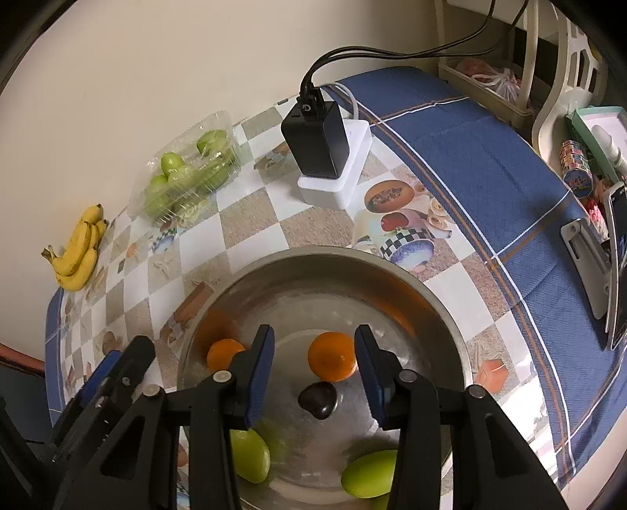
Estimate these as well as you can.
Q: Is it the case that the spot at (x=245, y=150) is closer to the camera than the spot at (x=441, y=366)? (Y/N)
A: N
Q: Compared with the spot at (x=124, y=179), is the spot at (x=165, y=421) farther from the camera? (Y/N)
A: N
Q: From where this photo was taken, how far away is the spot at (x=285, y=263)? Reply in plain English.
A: The picture puts the spot at (x=285, y=263) at a depth of 0.193 m.
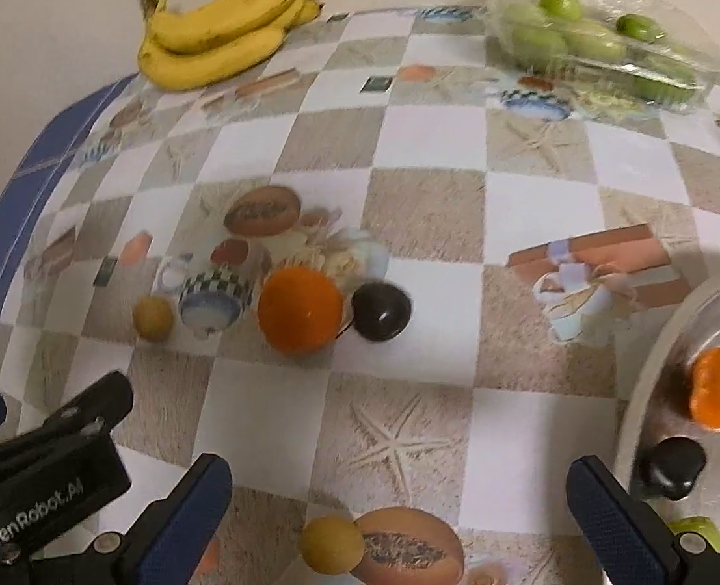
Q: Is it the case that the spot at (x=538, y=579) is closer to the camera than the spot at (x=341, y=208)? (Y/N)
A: Y
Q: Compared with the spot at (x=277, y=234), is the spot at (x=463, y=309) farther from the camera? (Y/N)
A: N
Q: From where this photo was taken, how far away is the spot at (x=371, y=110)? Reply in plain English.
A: The picture puts the spot at (x=371, y=110) at a depth of 0.259 m.
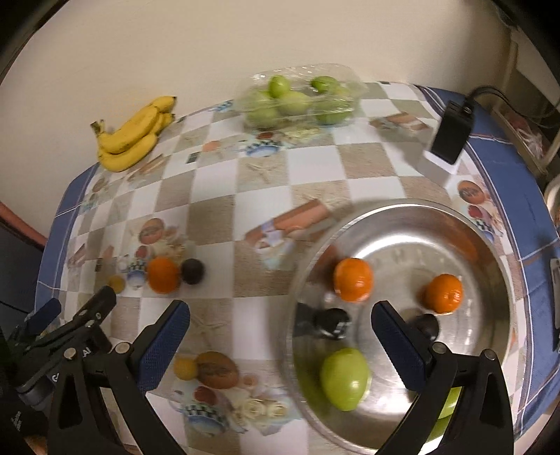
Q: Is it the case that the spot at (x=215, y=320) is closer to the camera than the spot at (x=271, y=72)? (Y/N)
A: Y
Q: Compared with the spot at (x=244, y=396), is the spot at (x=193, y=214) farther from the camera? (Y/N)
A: Y
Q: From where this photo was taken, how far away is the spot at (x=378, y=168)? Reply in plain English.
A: The picture puts the spot at (x=378, y=168) at a depth of 0.231 m.
